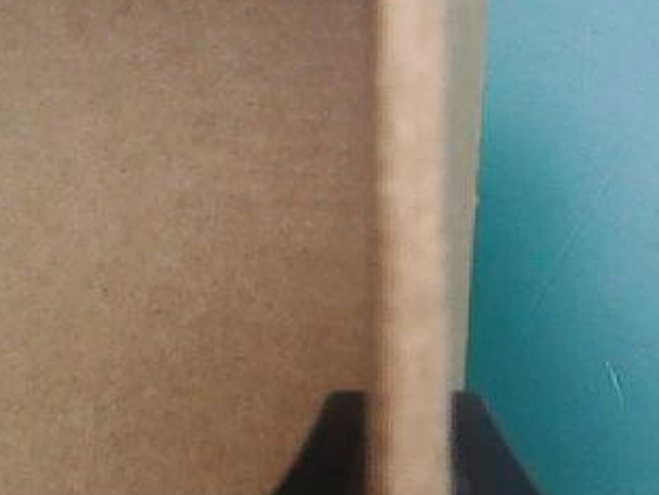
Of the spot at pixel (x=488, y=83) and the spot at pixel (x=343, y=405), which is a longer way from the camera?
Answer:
the spot at pixel (x=488, y=83)
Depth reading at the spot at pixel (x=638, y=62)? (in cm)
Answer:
28.1 cm
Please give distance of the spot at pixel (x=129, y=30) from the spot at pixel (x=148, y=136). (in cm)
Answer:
1.8 cm
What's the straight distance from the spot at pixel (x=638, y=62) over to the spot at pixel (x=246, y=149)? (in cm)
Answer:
15.0 cm
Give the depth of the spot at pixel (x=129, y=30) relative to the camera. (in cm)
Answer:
17.5 cm
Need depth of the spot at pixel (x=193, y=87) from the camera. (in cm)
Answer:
17.4 cm
